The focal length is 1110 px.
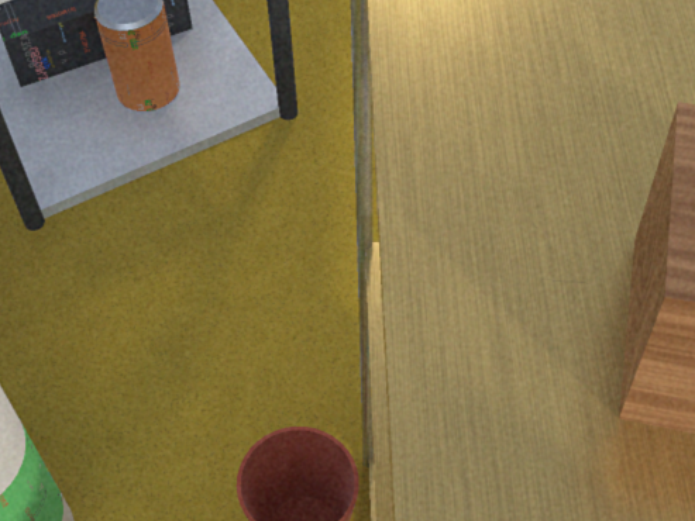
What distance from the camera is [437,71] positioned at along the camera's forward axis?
0.338 m

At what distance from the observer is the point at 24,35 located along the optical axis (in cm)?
108.8

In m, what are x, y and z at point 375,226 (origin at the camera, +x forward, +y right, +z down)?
(1.044, 0.026, -0.032)

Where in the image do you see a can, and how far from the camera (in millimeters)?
(137, 45), 1033 millimeters

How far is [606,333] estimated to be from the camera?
0.936 ft

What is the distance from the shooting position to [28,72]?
1.127 metres

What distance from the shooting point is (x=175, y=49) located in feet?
3.819

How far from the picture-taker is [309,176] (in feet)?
3.542

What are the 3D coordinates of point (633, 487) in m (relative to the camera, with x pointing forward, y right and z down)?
(0.262, 0.065, 0.052)

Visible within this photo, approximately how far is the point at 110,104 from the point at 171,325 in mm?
271

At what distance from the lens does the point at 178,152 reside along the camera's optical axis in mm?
1086

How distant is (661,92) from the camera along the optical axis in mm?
331
